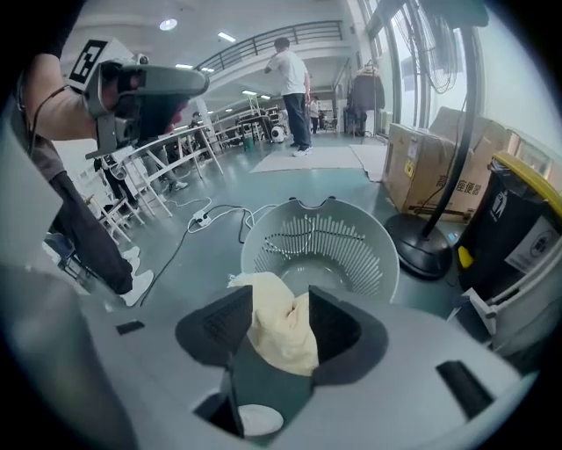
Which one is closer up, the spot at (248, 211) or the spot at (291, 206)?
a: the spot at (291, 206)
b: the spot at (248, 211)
a: the spot at (291, 206)
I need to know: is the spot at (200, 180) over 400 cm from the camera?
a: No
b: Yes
a: No
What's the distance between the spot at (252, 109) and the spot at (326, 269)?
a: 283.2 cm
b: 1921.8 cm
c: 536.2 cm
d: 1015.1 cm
c: 536.2 cm
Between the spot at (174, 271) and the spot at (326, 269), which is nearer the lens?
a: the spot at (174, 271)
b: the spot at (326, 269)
b: the spot at (326, 269)
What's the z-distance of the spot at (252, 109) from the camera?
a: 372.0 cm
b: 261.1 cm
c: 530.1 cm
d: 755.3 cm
a: 372.0 cm
